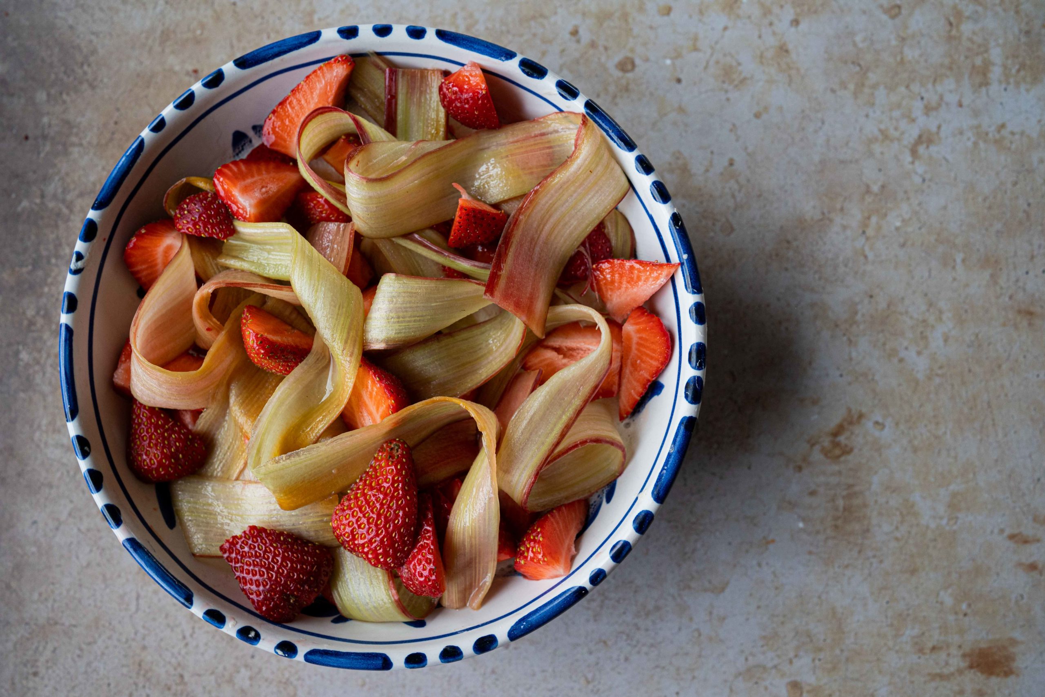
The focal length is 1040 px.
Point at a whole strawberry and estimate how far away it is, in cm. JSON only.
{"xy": [381, 509], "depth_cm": 33.3}
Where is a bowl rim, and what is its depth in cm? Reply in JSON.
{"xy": [675, 420], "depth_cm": 34.6}
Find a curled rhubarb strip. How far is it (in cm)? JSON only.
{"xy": [447, 166], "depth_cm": 35.3}
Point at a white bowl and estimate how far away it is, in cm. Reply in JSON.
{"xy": [116, 301], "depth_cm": 36.3}
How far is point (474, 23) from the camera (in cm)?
43.6
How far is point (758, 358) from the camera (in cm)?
43.4
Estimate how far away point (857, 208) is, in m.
0.437
